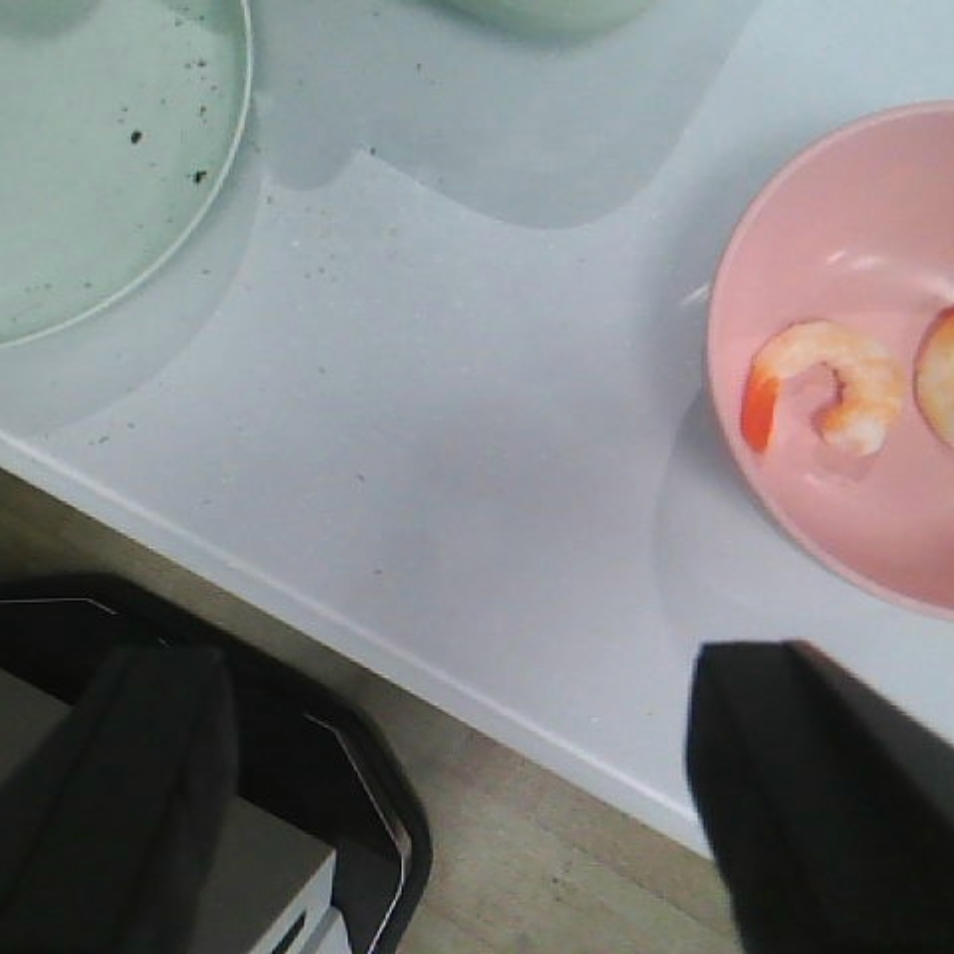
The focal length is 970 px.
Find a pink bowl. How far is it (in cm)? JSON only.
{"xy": [925, 203], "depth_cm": 27.1}
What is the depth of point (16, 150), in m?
0.304
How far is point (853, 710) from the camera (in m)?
0.090
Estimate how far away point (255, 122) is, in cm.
30.9
